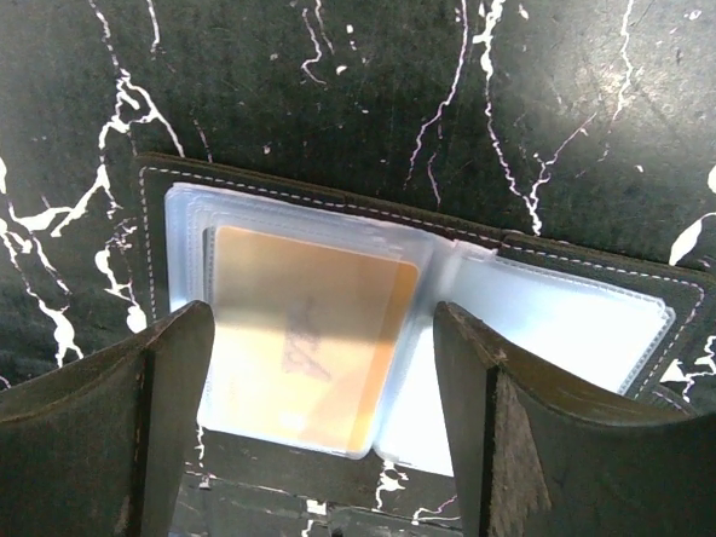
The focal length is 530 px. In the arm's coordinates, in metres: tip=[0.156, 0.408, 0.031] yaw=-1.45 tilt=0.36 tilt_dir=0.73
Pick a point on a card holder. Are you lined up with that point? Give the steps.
Card holder: at (265, 246)
Spot straight below the gripper: (325, 298)
Error right in the picture ≈ -0.017 m
Error up in the picture ≈ 0.016 m
Picture right, in the arm's axes = (cos(yaw), sin(yaw)) = (cos(-1.45), sin(-1.45)) = (0.121, -0.993)
Picture up, in the arm's axes = (-sin(yaw), cos(yaw)) = (0.993, 0.121)
Move = error right · picture right + error up · picture up = -0.017 · (0.121, -0.993) + 0.016 · (0.993, 0.121) = (0.014, 0.019) m
Target = tip + move = (0.156, 0.408) + (0.014, 0.019) = (0.170, 0.427) m
Distance to move = √(0.014² + 0.019²) = 0.024 m
Lined up (within 0.02 m)? 0.024 ≥ 0.02, so no
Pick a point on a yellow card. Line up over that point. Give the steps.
Yellow card: at (309, 300)
Spot straight below the gripper: (325, 298)
Error right in the picture ≈ -0.005 m
Error up in the picture ≈ -0.001 m
Picture right, in the arm's axes = (cos(yaw), sin(yaw)) = (cos(-1.45), sin(-1.45)) = (0.121, -0.993)
Picture up, in the arm's axes = (-sin(yaw), cos(yaw)) = (0.993, 0.121)
Move = error right · picture right + error up · picture up = -0.005 · (0.121, -0.993) + (-0.001) · (0.993, 0.121) = (-0.002, 0.005) m
Target = tip + move = (0.156, 0.408) + (-0.002, 0.005) = (0.154, 0.413) m
Distance to move = √((-0.002)² + 0.005²) = 0.005 m
Lined up already (within 0.02 m)? 0.005 < 0.02, so yes
